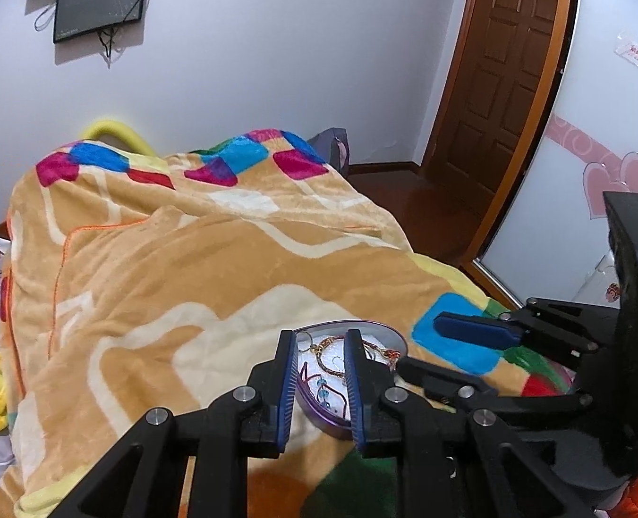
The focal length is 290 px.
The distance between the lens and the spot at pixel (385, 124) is 1781 mm.
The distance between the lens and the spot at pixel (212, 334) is 245 mm.
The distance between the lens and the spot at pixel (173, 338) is 231 mm.
